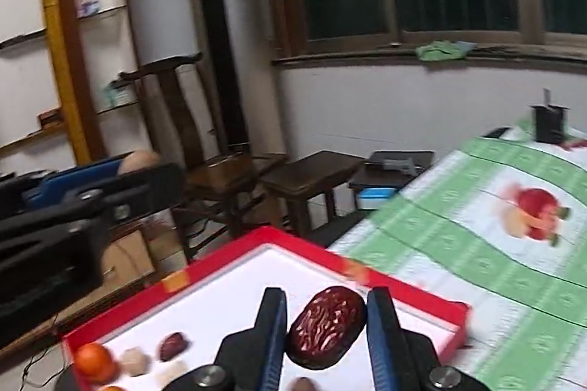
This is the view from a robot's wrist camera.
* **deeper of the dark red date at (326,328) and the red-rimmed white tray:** the red-rimmed white tray
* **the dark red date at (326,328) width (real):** 1.7 centimeters
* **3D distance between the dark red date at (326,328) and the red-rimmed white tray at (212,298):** 30.4 centimeters
